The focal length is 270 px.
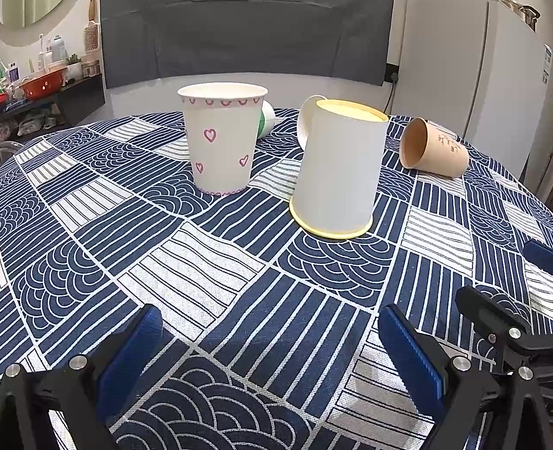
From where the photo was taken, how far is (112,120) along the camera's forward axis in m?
0.40

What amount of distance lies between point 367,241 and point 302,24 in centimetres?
97.4

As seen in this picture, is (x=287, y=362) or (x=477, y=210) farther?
(x=477, y=210)

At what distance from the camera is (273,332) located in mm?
135

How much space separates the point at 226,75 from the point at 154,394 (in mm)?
1031

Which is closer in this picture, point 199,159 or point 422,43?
point 199,159

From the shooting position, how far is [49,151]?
0.32 metres

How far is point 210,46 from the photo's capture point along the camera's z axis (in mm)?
803

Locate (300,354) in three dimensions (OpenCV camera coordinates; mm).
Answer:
(13, 67, 126)

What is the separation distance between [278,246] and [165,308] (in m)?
0.09

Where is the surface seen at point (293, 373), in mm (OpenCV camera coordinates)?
(9, 73, 117)

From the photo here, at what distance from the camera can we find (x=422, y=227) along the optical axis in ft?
0.73

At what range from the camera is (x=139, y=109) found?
0.90m

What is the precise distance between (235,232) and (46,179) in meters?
0.28

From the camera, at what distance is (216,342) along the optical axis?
0.13 m

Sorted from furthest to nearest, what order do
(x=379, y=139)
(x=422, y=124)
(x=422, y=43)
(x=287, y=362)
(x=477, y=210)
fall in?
(x=422, y=43) > (x=422, y=124) > (x=477, y=210) > (x=379, y=139) > (x=287, y=362)

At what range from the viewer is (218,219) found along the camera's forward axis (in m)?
0.21

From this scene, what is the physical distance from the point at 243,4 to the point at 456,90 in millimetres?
804

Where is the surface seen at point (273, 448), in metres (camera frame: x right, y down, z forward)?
(0.000, 0.097, 0.086)

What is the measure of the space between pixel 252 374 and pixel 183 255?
92 mm

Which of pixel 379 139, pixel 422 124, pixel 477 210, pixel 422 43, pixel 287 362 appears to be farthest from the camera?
pixel 422 43

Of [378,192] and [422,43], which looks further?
[422,43]

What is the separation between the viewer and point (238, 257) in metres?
0.18
